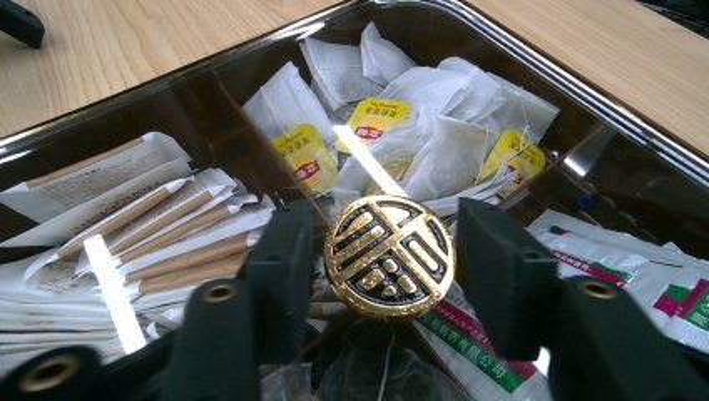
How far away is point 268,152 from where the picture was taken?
5.90 inches

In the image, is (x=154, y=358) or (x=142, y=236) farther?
(x=142, y=236)

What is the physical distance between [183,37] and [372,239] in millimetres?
254

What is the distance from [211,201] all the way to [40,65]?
0.670 feet

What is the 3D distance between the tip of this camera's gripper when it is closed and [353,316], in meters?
0.031

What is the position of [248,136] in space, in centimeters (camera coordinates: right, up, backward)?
(-4.7, 2.9, -16.4)

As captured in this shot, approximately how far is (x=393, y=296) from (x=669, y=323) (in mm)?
105

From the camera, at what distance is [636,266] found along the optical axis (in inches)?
4.98

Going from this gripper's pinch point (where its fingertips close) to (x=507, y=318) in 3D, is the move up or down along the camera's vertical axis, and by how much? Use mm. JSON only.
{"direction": "down", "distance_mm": 17}

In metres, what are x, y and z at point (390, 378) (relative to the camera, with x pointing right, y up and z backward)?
(0.010, -0.049, -0.100)

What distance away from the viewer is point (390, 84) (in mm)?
184

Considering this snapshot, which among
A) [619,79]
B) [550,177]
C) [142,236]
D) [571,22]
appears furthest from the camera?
[571,22]

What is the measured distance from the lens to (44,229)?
0.136m

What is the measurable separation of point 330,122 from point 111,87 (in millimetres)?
169

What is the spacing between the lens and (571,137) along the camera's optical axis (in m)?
0.170

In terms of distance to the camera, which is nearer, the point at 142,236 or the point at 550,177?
the point at 142,236

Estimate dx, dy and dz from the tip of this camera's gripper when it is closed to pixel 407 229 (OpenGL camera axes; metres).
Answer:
(0.005, -0.001, 0.021)

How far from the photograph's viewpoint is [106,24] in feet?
0.898

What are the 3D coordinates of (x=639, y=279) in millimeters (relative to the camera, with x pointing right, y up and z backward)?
(97, -27, -123)

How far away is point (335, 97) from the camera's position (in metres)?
0.171

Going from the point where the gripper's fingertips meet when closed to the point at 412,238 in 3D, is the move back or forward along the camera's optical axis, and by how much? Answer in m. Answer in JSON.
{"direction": "back", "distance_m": 0.022}

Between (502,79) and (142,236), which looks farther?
(502,79)

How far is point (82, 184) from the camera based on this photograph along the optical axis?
5.68 inches

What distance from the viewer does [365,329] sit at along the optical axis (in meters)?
0.112

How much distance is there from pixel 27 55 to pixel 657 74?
0.444 m

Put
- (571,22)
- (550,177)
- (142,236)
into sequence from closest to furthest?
1. (142,236)
2. (550,177)
3. (571,22)

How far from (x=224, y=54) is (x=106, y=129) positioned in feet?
0.193
